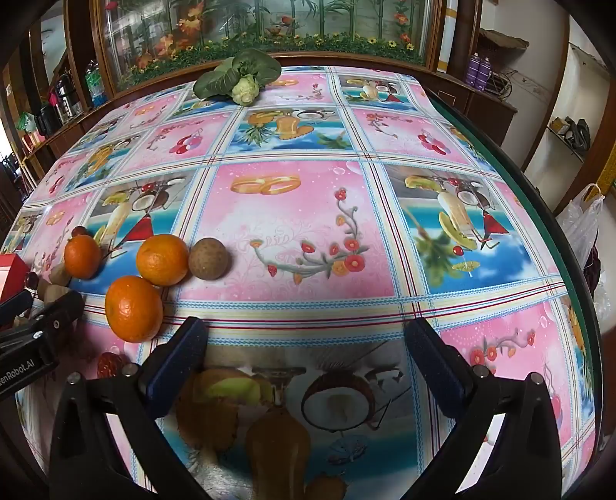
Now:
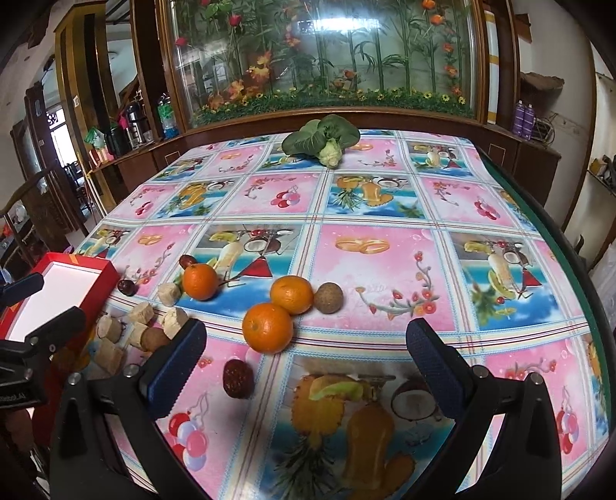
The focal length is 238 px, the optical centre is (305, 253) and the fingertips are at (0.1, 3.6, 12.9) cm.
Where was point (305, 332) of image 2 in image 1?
[183, 308]
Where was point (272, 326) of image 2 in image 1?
[131, 307]
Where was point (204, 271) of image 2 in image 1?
[81, 244]
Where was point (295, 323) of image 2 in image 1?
[172, 296]
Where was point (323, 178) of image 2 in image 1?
[233, 116]
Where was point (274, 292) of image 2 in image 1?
[138, 260]
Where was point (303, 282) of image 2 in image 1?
[171, 243]
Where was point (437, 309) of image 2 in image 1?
[367, 265]
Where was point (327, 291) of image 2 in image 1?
[200, 251]
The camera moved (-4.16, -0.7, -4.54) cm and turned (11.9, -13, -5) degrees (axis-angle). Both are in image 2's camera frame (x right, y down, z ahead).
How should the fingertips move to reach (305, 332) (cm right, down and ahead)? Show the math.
Match in image 1: (183, 308)
Lens distortion: too large to triangulate
Depth ≈ 16.1 cm
Right of the camera ≈ 0.0 cm
Down from the camera ≈ 5.5 cm
From the fingertips = (right, down, depth) − fingertips = (0.0, 5.5, 16.1) − (0.1, 3.6, 12.9) = (-0.1, 1.9, 3.2) cm
Would the fingertips close on that exact spot? no
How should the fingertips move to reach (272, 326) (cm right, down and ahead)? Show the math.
Match in image 1: (131, 307)
Lens distortion: too large to triangulate
Depth ≈ 13.6 cm
Right of the camera ≈ -2.0 cm
Down from the camera ≈ 4.4 cm
From the fingertips = (right, down, depth) − fingertips = (-2.0, 4.4, 13.6) − (0.1, 3.6, 12.9) = (-2.1, 0.8, 0.7) cm
Would the fingertips close on that exact spot? maybe
